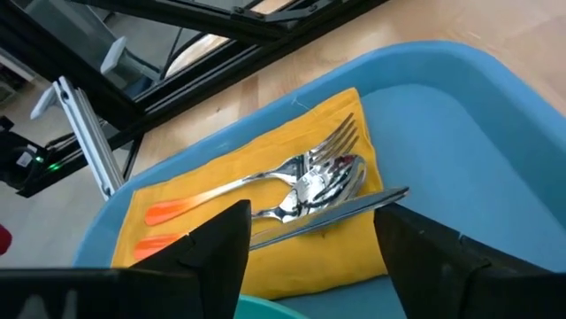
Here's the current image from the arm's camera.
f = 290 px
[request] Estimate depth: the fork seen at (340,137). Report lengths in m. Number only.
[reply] 0.178
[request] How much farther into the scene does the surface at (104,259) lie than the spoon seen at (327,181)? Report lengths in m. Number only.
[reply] 0.097
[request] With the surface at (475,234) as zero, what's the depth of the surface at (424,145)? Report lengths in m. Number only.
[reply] 0.037
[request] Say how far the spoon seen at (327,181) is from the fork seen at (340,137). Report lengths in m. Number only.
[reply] 0.031
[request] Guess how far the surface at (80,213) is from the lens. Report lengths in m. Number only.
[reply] 2.188
